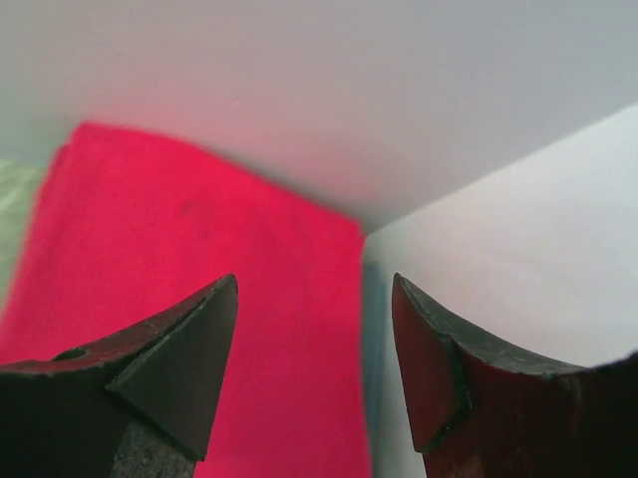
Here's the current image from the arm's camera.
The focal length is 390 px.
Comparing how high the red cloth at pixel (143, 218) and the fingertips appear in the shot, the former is higher.
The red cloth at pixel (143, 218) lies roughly 161mm from the fingertips.
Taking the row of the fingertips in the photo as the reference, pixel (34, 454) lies below it.
